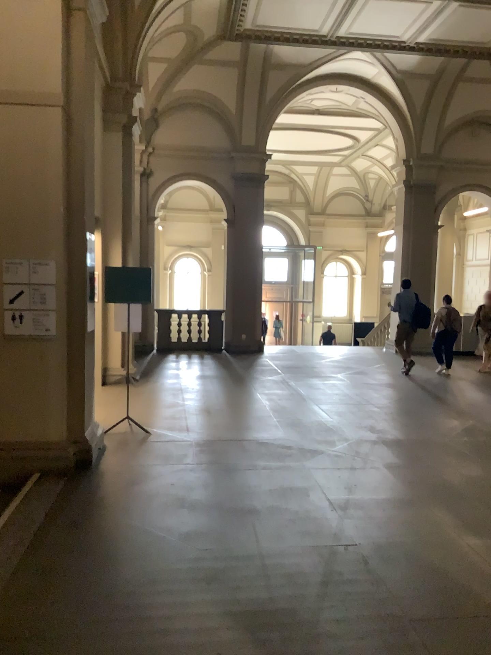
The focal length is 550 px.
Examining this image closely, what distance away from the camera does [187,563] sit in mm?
3203

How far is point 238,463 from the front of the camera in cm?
499

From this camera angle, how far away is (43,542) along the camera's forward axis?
344cm

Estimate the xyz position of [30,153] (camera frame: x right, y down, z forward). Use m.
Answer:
(-1.80, -1.41, 4.62)

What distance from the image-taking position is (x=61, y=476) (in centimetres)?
458

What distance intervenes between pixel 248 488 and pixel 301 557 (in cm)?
112

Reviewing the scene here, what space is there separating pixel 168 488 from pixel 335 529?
54.2 inches

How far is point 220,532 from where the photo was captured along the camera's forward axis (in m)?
3.61

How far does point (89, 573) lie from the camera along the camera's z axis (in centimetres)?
308

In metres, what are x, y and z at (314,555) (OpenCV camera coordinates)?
(0.43, 1.43, 3.34)

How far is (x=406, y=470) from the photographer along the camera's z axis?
4883mm

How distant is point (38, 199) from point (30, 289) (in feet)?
2.49

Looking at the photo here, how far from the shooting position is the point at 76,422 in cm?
490

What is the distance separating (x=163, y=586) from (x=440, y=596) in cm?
149

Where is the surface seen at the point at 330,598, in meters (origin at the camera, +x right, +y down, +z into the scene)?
(0.45, 1.47, 2.88)

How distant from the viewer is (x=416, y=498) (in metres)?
4.27

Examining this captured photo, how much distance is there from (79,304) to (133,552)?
2.31 m
